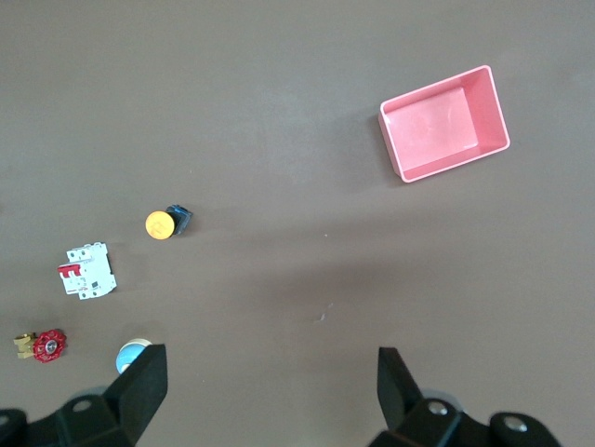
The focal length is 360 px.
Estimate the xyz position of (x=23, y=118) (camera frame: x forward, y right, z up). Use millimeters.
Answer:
(546, -423, 163)

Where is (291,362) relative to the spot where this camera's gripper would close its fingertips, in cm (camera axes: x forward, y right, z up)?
(43.0, -0.3, -16.8)

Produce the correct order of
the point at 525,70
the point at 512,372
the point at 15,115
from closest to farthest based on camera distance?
the point at 525,70, the point at 15,115, the point at 512,372

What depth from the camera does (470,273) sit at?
1.835ft

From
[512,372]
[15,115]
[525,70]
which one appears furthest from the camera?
[512,372]

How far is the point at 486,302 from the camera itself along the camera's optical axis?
56.6 cm

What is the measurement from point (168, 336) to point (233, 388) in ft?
0.461

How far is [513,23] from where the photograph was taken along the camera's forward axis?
0.501 m

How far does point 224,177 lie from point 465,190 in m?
0.365

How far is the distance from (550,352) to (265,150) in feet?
1.827

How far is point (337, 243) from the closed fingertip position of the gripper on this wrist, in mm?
404

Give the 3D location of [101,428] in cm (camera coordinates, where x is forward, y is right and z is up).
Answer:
(9.4, -5.2, -5.4)

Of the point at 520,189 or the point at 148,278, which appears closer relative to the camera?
the point at 520,189

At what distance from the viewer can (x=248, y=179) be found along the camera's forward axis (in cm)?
54.9

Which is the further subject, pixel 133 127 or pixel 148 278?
pixel 148 278

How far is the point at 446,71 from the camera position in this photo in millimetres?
514

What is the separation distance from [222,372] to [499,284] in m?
0.471

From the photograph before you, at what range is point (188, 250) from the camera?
1.873ft

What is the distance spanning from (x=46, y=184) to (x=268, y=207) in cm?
35.2

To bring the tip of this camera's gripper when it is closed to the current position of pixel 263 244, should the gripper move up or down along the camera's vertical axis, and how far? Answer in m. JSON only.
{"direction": "up", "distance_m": 0.029}

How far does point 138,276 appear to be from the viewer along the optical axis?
22.85 inches

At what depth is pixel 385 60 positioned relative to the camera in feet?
1.690

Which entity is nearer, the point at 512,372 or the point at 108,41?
the point at 108,41

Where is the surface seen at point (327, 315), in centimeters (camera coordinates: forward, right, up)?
(57.9, 4.5, -14.5)

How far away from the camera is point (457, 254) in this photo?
55.6 cm

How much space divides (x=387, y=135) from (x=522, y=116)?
21.2cm

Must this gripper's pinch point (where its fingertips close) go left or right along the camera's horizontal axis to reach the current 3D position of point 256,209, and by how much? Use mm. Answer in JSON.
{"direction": "left", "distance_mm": 57}
